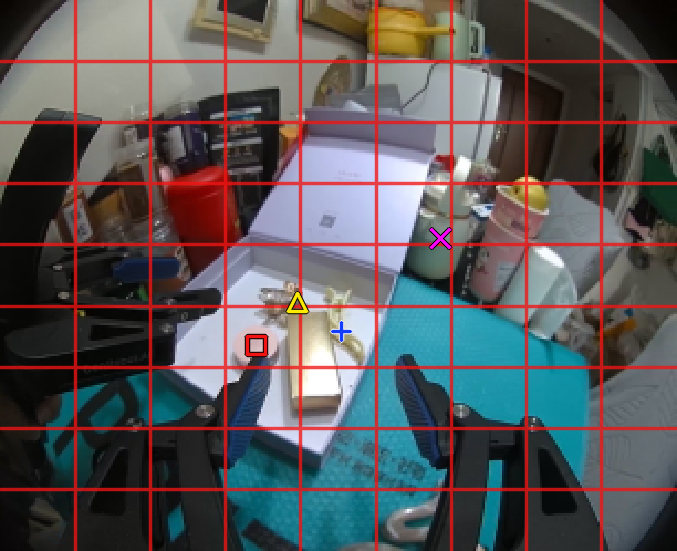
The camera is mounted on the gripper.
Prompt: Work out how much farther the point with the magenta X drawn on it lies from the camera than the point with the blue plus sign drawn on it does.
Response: The extra depth of the point with the magenta X drawn on it over the point with the blue plus sign drawn on it is 5.6 cm.

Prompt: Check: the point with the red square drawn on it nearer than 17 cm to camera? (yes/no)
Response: No.

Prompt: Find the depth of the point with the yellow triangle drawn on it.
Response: As far as I can tell, the point with the yellow triangle drawn on it is 31.5 cm from the camera.

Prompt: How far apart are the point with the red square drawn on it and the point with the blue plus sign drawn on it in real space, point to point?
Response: Measured in 3D, the distance from the point with the red square drawn on it to the point with the blue plus sign drawn on it is 9.4 cm.

